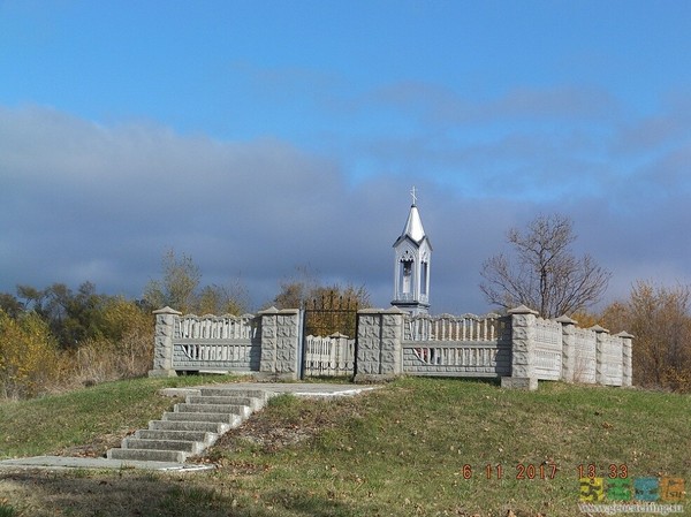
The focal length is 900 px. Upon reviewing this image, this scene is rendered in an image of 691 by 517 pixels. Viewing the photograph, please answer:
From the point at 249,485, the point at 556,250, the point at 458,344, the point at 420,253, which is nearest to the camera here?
the point at 249,485

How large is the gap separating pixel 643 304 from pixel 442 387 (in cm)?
2435

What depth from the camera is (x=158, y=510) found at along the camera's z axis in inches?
385

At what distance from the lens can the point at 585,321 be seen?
42094mm

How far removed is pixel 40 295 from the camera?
7119 cm

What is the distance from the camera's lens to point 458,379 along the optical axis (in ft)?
72.8

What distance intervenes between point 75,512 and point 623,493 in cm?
813

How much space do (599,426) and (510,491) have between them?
5.17 metres

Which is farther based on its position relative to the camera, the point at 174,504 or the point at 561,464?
the point at 561,464

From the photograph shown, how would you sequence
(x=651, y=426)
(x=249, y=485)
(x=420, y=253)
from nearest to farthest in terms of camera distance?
1. (x=249, y=485)
2. (x=651, y=426)
3. (x=420, y=253)

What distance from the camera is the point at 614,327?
139 ft

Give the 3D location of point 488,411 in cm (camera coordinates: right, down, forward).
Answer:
(282, 302, 1778)

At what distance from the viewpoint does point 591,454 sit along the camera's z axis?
15734 millimetres

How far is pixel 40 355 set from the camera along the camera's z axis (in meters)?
37.1

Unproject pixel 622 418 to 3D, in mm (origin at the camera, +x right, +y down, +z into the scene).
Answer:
(5571, 3220, 18156)

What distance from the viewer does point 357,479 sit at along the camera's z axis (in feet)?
43.6

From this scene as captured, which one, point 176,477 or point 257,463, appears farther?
point 257,463

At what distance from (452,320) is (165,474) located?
1140 cm

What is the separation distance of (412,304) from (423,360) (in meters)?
7.95

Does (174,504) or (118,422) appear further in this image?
(118,422)

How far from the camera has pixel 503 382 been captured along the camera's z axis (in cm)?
2123

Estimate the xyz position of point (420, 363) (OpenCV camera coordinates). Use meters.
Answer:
(1.88, 2.61, 22.48)

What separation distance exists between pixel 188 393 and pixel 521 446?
7.22m
